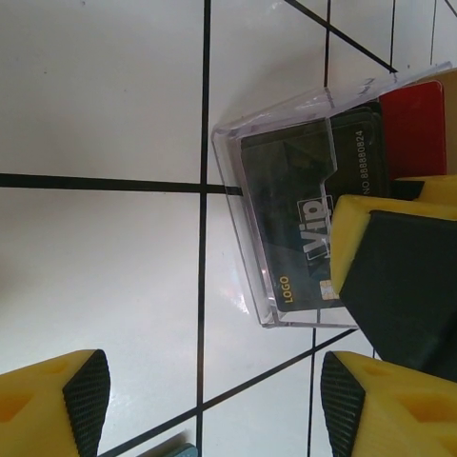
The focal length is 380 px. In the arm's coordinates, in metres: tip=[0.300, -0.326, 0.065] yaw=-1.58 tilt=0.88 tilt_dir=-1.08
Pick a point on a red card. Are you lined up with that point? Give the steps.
Red card: pixel (413, 109)
Spot straight below the gripper: (99, 319)
Gap right in the picture ≈ 0.119 m
Gap up in the picture ≈ 0.081 m
Picture right, in the arm's axes = (cos(yaw), sin(yaw)) = (cos(-1.58), sin(-1.58)) = (-0.009, -1.000)
Picture up, in the arm's axes = (-sin(yaw), cos(yaw)) = (1.000, -0.009)
Move = gap right * picture right + gap up * picture up = 0.119 * (-0.009, -1.000) + 0.081 * (1.000, -0.009) = (0.080, -0.120) m
Goal = tip + move = (0.300, -0.326) + (0.080, -0.120) = (0.380, -0.446) m
Distance to move = sqrt(0.080^2 + (-0.120)^2) = 0.144 m
Lined up (within 0.02 m)? 0.144 >= 0.02, so no
